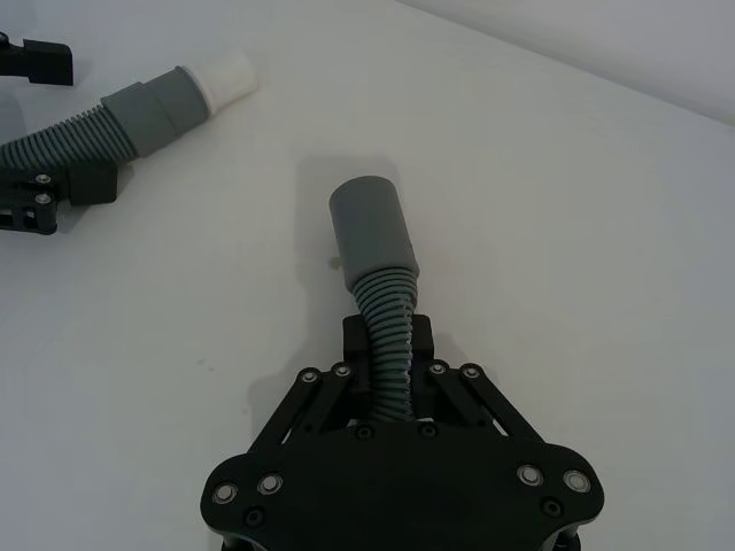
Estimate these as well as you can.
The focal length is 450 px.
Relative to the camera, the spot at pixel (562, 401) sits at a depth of 15.3 centimetres.
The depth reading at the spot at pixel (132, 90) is 17.1 centimetres.
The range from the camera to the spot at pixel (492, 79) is 20.7 centimetres.
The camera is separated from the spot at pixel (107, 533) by 13.5 centimetres.
